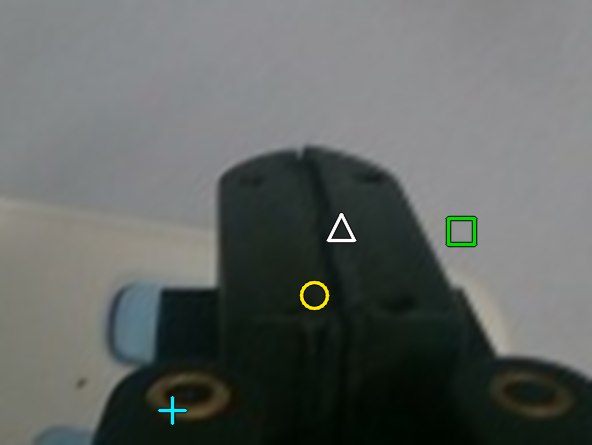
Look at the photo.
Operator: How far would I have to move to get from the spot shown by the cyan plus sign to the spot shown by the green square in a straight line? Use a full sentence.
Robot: The 3D distance between the spot shown by the cyan plus sign and the spot shown by the green square comes to 12.5 centimetres.
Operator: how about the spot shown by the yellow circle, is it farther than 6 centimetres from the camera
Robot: yes
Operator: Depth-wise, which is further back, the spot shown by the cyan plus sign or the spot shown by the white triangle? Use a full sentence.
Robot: In terms of distance to the camera, between the spot shown by the cyan plus sign and the spot shown by the white triangle the larger belongs to the spot shown by the white triangle.
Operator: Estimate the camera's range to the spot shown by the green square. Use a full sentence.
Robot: The scene depth at the spot shown by the green square is 18.9 centimetres.
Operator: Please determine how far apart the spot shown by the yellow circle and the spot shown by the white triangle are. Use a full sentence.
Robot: From the spot shown by the yellow circle to the spot shown by the white triangle it is 1.1 centimetres.
